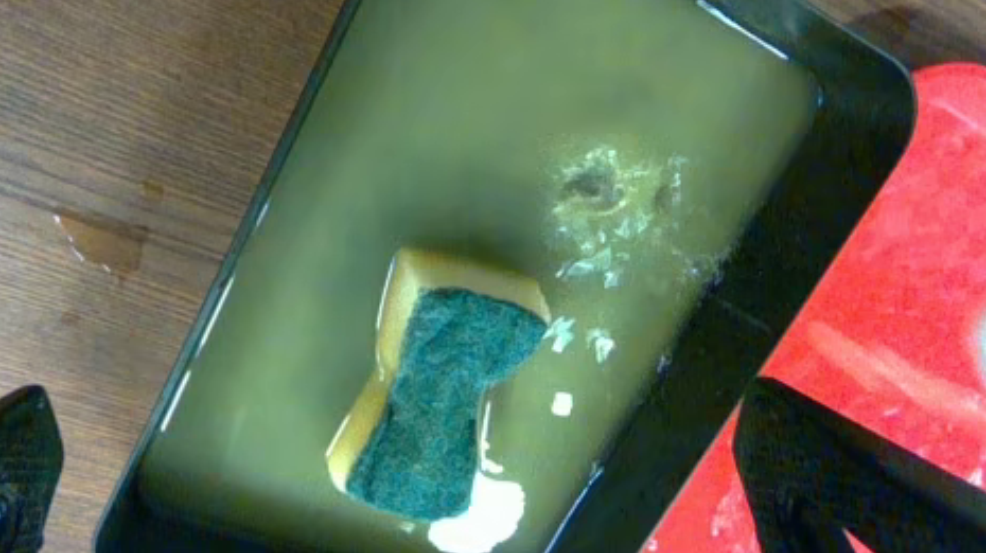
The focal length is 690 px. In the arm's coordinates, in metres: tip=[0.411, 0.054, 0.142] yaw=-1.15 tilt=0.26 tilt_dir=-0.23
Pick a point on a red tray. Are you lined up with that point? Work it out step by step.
Red tray: pixel (967, 229)
Spot straight below the gripper: (333, 167)
Offset right in the picture ~ 0.269 m
Offset up in the picture ~ -0.037 m
Picture right, in the arm's axes = (cos(yaw), sin(yaw)) = (cos(-1.15), sin(-1.15)) = (0.408, -0.913)
Picture up, in the arm's axes = (-sin(yaw), cos(yaw)) = (0.913, 0.408)
Move = offset right * picture right + offset up * picture up = 0.269 * (0.408, -0.913) + (-0.037) * (0.913, 0.408) = (0.076, -0.261) m
Goal = tip + move = (0.411, 0.054) + (0.076, -0.261) = (0.487, -0.207) m
Length of the move = sqrt(0.076**2 + (-0.261)**2) = 0.272 m
Lined up (within 0.02 m)? 0.272 >= 0.02, so no
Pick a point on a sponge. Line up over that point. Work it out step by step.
Sponge: pixel (465, 316)
Spot straight below the gripper: (333, 167)
Offset right in the picture ~ 0.041 m
Offset up in the picture ~ -0.047 m
Picture right, in the arm's axes = (cos(yaw), sin(yaw)) = (cos(-1.15), sin(-1.15)) = (0.408, -0.913)
Picture up, in the arm's axes = (-sin(yaw), cos(yaw)) = (0.913, 0.408)
Move = offset right * picture right + offset up * picture up = 0.041 * (0.408, -0.913) + (-0.047) * (0.913, 0.408) = (-0.026, -0.057) m
Goal = tip + move = (0.411, 0.054) + (-0.026, -0.057) = (0.385, -0.003) m
Length of the move = sqrt((-0.026)**2 + (-0.057)**2) = 0.063 m
Lined up to begin with (within 0.02 m)? 0.063 >= 0.02, so no
